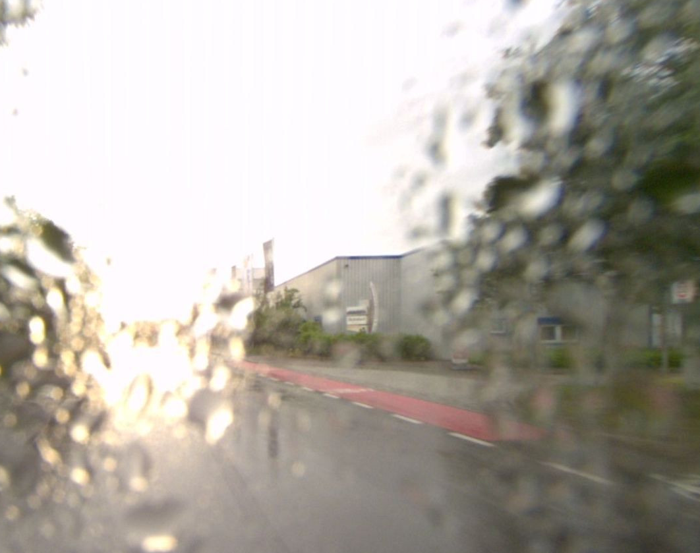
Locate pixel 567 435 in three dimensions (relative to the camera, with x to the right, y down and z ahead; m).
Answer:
(2.83, 2.27, 9.63)

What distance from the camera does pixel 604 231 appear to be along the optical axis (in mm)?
10551

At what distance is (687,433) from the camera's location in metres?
9.30

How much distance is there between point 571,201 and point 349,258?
26628mm

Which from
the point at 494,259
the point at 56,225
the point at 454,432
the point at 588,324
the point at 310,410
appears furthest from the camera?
the point at 588,324

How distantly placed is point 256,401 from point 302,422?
3.03 m

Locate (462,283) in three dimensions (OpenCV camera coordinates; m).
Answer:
(4.19, 0.42, 28.19)

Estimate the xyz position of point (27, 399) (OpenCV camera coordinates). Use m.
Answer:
(-7.98, 3.03, 13.34)

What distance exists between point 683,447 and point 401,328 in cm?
2409

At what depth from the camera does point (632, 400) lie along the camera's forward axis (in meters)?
12.1

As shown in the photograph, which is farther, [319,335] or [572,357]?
[319,335]

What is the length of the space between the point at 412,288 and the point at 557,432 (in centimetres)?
2682

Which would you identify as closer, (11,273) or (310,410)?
(310,410)

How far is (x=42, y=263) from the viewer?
3035 cm

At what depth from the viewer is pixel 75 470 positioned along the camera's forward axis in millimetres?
6550

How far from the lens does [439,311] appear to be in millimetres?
33259

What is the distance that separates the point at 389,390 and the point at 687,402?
614 cm

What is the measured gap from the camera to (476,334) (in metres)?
33.0

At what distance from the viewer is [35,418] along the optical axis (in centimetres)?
984

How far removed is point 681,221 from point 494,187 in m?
2.52

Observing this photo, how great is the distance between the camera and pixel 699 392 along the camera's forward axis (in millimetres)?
12848

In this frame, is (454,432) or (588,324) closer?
(454,432)

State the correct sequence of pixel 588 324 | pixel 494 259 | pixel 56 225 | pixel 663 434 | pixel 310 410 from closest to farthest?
pixel 663 434, pixel 310 410, pixel 494 259, pixel 56 225, pixel 588 324
